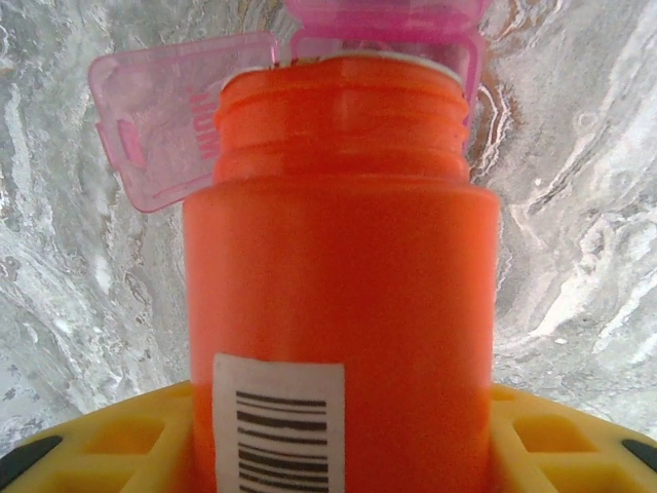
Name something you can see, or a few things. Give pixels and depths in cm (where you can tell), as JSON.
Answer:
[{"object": "pink lid", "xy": [175, 113]}, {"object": "barcode label", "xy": [277, 421], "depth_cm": 5.9}]

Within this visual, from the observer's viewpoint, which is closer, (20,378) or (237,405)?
(237,405)

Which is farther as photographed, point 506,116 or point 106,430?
point 506,116

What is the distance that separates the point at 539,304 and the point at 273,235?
0.094 meters

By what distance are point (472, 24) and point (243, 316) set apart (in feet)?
0.254

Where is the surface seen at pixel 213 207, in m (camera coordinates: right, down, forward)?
(-0.018, -0.006, 0.061)

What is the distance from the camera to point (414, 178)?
60 mm

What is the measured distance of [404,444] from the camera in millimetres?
59

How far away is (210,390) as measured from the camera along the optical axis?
6.4cm

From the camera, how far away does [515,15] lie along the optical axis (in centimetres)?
8.3

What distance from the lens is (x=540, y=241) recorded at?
4.24 inches

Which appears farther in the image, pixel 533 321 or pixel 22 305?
pixel 22 305

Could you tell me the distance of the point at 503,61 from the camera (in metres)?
0.088

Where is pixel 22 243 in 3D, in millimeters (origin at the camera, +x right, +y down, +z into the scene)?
(-195, -2, 249)

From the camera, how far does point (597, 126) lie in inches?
3.45

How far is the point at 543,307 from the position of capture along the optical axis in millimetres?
118

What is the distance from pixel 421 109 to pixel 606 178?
58 mm
